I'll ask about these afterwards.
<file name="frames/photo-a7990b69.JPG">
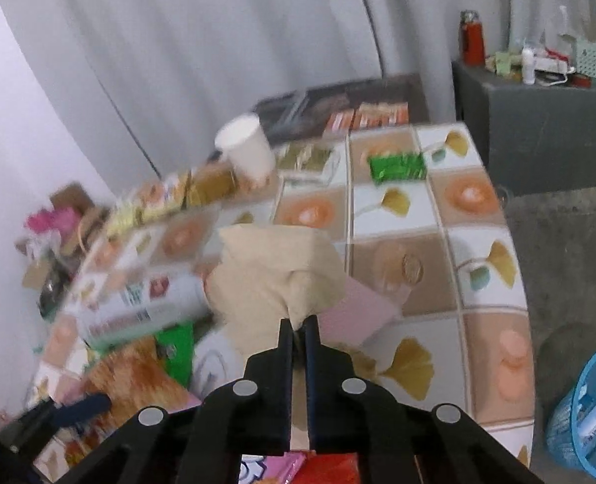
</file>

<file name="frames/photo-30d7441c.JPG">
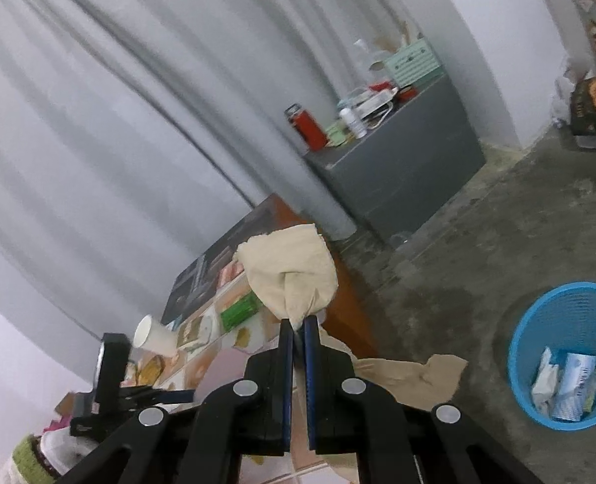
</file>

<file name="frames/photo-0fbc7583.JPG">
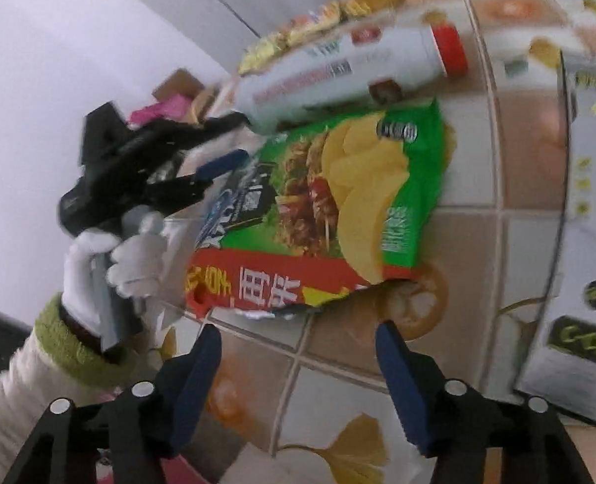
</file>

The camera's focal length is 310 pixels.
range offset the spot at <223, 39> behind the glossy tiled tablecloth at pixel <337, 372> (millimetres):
872
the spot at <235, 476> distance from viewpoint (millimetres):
172
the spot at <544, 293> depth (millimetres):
104
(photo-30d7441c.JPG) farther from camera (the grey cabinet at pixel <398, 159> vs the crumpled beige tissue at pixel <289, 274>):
grey cabinet
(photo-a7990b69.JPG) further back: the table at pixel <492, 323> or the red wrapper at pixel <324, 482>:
table
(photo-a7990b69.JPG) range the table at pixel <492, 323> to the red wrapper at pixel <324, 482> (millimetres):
176
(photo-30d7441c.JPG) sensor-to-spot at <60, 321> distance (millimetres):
1135
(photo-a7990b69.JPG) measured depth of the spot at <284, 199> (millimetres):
410
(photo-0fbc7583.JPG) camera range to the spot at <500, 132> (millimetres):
150
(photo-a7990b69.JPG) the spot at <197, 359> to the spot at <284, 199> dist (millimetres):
242
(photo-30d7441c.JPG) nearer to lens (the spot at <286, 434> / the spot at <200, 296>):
spot at <286, 434>
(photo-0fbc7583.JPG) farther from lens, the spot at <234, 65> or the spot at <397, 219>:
spot at <234, 65>
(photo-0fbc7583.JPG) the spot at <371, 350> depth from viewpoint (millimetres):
147
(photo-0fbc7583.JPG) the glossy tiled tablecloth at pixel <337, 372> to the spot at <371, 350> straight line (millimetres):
23
